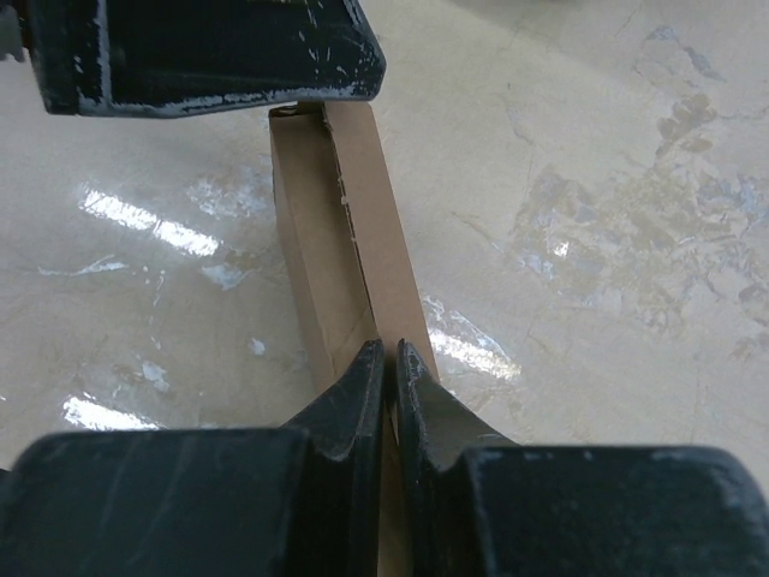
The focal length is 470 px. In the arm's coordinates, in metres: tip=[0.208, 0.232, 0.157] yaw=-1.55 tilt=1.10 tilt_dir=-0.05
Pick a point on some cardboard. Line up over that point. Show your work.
Cardboard: pixel (353, 287)
Going straight down, the gripper lands at: (356, 376)
Offset right in the picture ~ -0.012 m
Offset up in the picture ~ 0.023 m
Picture right, in the arm's axes = (cos(yaw), sin(yaw)) = (cos(-1.55), sin(-1.55)) = (0.021, -1.000)
Picture up, in the arm's axes = (-sin(yaw), cos(yaw)) = (1.000, 0.021)
Move = offset right * picture right + offset up * picture up = -0.012 * (0.021, -1.000) + 0.023 * (1.000, 0.021) = (0.023, 0.012) m
Goal = tip + move = (0.208, 0.232) + (0.023, 0.012) = (0.231, 0.244) m
Length of the move = sqrt(0.023**2 + 0.012**2) = 0.026 m
Lined up to begin with (within 0.02 m)? 0.026 >= 0.02, so no
